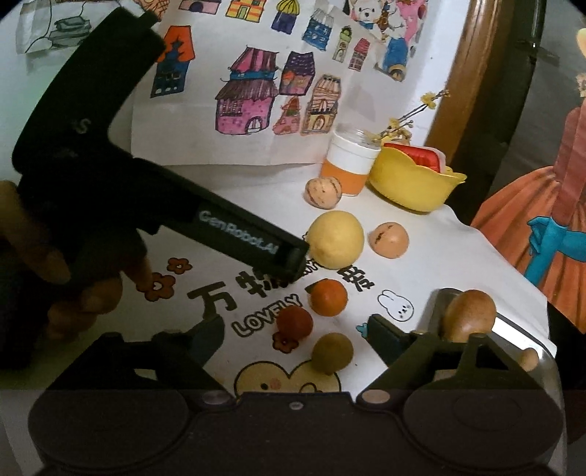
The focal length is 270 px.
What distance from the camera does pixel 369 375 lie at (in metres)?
0.181

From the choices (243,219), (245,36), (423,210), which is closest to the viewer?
(243,219)

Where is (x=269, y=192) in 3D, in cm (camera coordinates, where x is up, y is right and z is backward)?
(8.5, -3.7, -37.6)

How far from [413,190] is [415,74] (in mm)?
316

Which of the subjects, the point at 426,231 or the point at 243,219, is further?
the point at 426,231

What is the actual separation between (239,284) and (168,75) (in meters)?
0.221

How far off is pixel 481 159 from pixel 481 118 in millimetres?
135

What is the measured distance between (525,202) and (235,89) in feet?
2.614

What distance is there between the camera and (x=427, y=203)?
455 mm

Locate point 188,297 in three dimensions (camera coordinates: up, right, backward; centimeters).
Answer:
(-3.4, -8.2, -19.5)

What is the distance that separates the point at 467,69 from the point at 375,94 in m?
0.263

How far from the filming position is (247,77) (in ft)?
0.871

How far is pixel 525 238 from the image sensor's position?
0.601 metres

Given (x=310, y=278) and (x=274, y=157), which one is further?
(x=274, y=157)

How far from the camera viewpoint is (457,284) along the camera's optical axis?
32.4 cm

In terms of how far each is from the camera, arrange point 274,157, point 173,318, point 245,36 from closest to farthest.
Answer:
point 173,318
point 245,36
point 274,157

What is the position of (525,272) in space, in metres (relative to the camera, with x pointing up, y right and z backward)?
(-0.061, 0.706, -0.624)

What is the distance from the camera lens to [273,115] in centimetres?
31.9

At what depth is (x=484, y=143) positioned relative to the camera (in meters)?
0.616

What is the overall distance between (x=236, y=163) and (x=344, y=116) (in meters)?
0.224

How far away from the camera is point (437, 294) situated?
291mm

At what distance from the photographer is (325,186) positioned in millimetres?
356
